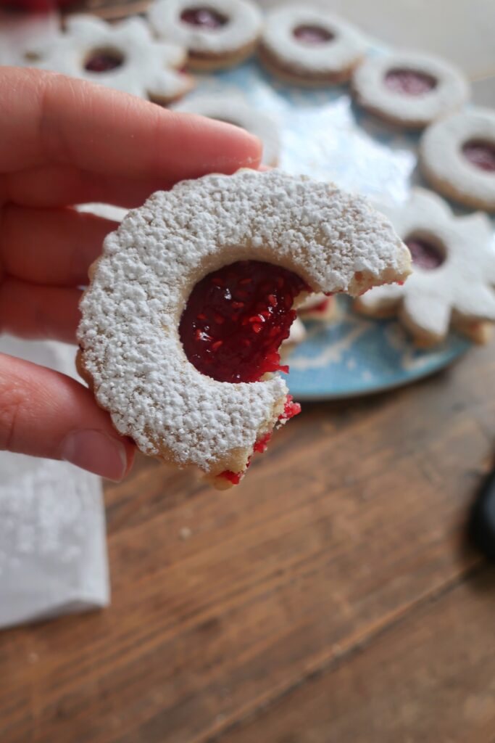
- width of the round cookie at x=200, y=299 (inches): 2.1
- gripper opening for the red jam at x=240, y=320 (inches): 0.8
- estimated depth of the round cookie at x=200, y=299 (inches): 6.6
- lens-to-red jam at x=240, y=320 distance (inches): 6.5
